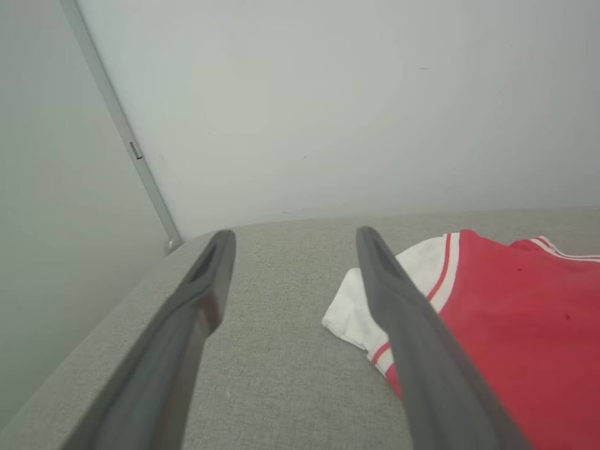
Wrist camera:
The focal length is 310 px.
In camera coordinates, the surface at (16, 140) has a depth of 0.43 metres.
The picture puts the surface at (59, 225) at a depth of 0.49 metres.
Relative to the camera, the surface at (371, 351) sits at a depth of 0.22 metres.
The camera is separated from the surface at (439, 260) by 0.28 metres.
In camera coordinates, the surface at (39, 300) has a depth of 0.46 metres.
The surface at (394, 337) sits 0.07 metres from the camera.
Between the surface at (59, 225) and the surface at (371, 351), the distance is 0.52 metres.
